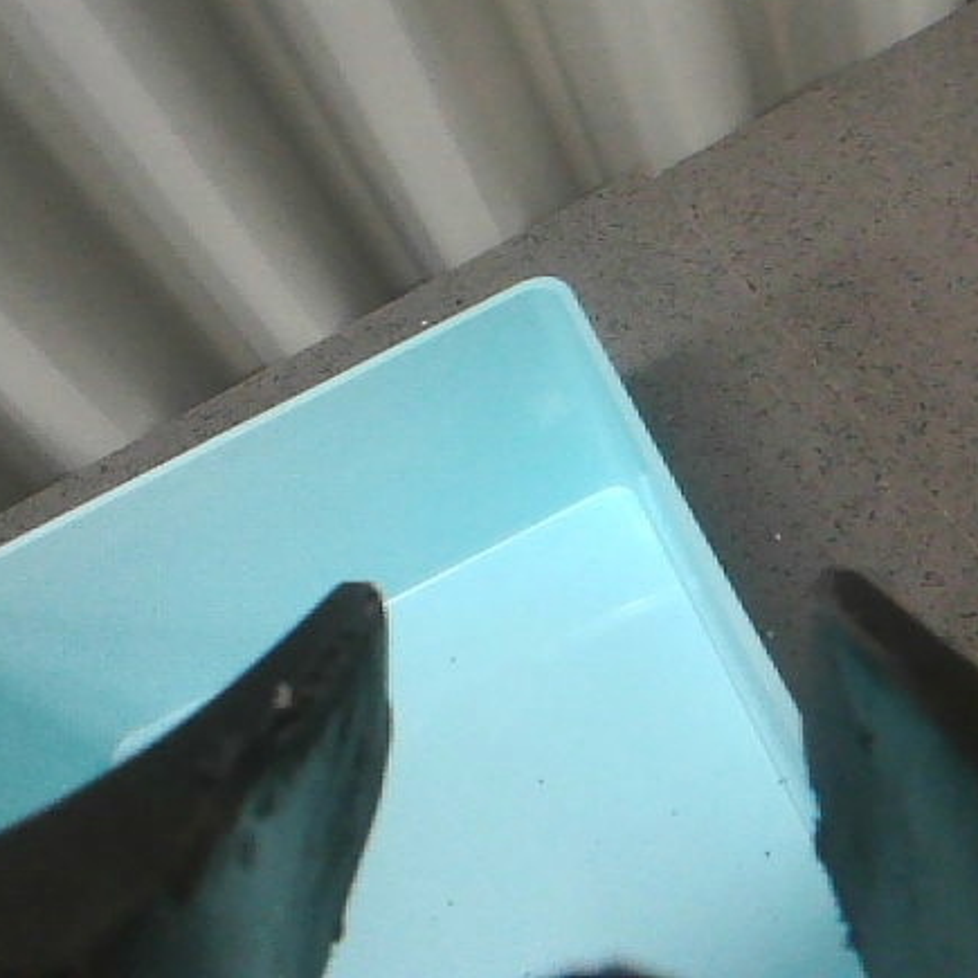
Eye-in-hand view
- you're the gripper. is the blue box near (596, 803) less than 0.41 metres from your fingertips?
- yes
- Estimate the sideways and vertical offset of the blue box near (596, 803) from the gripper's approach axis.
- right: 0.006 metres, down: 0.159 metres
